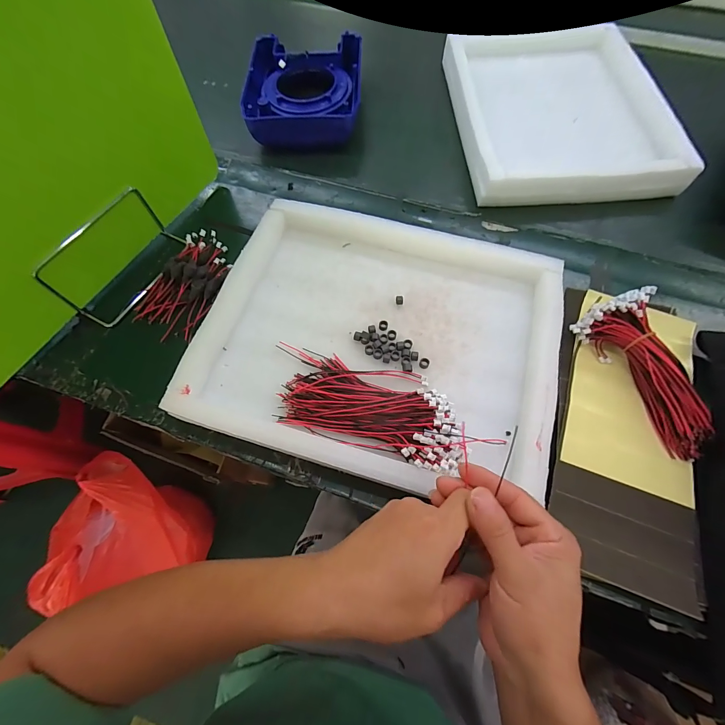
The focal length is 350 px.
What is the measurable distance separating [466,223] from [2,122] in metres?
0.47

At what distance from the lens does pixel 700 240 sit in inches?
18.68

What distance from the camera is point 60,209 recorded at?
349 millimetres

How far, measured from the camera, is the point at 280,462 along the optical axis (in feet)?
1.13

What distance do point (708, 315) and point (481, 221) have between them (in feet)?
0.96

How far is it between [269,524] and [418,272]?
877 mm

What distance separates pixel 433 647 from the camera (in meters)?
0.38

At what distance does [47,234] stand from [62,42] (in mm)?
179

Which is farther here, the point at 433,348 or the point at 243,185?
the point at 243,185

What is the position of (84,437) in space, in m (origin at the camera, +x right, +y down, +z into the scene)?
(-0.782, 0.210, 0.969)

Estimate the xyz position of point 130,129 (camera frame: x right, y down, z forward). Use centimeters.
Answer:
(-28.1, -28.3, 41.9)

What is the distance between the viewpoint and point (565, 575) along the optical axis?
210 mm

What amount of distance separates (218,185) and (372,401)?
0.41 metres

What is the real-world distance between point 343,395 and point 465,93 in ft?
1.62

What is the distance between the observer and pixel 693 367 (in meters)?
0.38

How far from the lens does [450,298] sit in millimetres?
404

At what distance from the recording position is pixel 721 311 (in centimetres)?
41.0

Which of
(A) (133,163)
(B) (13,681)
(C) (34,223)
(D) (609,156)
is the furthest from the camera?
(D) (609,156)

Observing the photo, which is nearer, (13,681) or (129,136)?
(13,681)

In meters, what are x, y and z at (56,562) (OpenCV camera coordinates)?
(-0.629, 0.410, 0.708)

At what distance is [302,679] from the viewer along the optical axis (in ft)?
1.09

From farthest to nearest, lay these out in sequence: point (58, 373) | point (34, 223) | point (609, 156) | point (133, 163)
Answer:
point (609, 156) > point (133, 163) > point (58, 373) > point (34, 223)

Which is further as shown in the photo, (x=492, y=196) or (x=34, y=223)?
(x=492, y=196)
